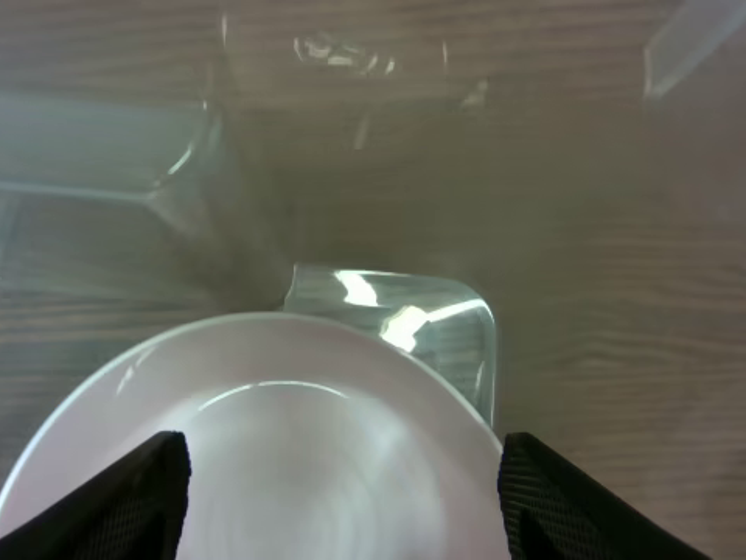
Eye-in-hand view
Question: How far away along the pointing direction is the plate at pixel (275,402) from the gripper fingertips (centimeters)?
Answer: 4.3 centimeters.

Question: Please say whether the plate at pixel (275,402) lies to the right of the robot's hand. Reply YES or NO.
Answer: NO.

